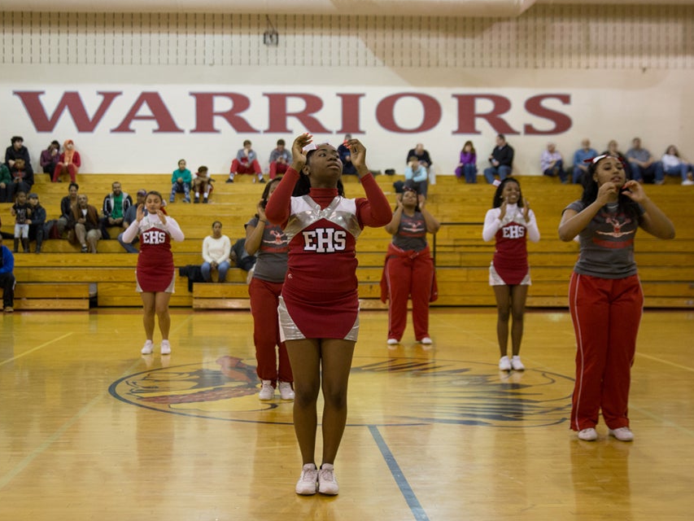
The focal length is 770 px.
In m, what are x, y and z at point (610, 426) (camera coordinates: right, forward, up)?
(1.89, 5.61, -1.19)

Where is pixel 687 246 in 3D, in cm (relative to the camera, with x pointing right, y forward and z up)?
(774, 1790, 32)

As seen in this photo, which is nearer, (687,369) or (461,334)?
(687,369)

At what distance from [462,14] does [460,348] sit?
38.3ft

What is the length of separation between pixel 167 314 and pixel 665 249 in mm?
12710

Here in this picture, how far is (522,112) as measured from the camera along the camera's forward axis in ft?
69.2

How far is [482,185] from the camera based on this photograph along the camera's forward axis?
20.0 metres

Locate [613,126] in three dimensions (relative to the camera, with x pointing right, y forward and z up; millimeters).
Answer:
(7238, 21280, 3634)

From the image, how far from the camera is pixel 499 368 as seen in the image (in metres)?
8.58

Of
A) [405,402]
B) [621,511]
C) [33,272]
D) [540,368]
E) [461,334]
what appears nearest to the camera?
[621,511]

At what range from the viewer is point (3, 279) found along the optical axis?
49.7 ft

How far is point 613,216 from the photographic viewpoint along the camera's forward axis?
5.46 m

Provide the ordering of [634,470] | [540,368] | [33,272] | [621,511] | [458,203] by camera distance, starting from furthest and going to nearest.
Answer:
1. [458,203]
2. [33,272]
3. [540,368]
4. [634,470]
5. [621,511]

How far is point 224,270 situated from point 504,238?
29.2 feet

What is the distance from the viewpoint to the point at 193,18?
20.3 m

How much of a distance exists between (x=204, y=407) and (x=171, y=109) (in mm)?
15388

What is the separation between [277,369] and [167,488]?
2.91 m

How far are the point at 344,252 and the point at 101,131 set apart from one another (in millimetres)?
17732

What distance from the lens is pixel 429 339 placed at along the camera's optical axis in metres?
10.5

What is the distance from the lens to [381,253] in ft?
57.6

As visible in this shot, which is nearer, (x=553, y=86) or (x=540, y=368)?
(x=540, y=368)

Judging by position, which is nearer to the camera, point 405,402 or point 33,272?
point 405,402

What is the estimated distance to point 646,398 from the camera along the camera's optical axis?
712 centimetres
